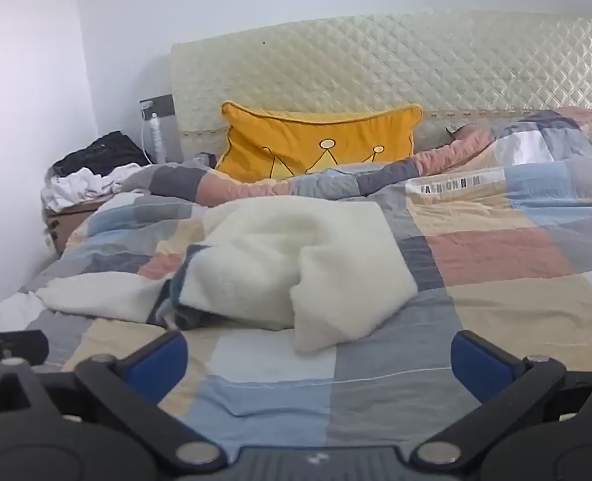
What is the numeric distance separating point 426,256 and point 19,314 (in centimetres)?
78.7

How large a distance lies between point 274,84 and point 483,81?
2.397 ft

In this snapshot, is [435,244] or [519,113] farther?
[519,113]

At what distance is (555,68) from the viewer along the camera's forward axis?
1136mm

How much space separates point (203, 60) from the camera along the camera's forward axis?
55.26 inches

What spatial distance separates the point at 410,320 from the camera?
1.705 ft

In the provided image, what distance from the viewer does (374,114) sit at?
1.25 m

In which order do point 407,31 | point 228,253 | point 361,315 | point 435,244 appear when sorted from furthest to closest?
point 407,31 > point 435,244 > point 228,253 > point 361,315

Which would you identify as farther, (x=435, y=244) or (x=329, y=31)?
(x=329, y=31)

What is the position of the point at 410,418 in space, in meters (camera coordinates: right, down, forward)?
(0.113, 0.182, 0.376)

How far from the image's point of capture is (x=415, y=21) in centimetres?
120.0

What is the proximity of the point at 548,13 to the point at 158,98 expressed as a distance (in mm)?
1559

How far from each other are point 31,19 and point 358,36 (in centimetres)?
128.5

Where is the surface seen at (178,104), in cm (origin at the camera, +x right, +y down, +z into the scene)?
(-46.0, -52.0, 147.6)

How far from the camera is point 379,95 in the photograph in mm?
1305

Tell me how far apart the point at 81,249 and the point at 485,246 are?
93.0 centimetres

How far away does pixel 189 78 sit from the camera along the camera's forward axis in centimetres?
143.5

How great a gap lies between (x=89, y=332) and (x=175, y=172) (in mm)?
559

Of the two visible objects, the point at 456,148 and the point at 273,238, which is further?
the point at 456,148

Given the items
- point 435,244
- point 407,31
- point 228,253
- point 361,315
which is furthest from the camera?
point 407,31

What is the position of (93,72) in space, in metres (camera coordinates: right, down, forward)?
(-0.931, -0.755, 1.592)

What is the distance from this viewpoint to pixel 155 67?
1539mm

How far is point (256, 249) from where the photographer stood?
2.087 feet
